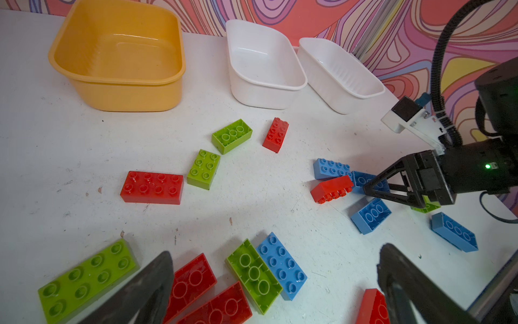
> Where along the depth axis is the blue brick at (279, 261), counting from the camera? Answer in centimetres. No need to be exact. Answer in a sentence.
The range from the camera to the blue brick at (279, 261) is 22 cm.
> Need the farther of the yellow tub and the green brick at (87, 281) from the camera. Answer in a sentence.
Out of the yellow tub and the green brick at (87, 281), the one further from the camera is the yellow tub.
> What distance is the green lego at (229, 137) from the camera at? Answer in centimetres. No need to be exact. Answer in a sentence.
The estimated depth of the green lego at (229, 137) from the camera is 30 cm.
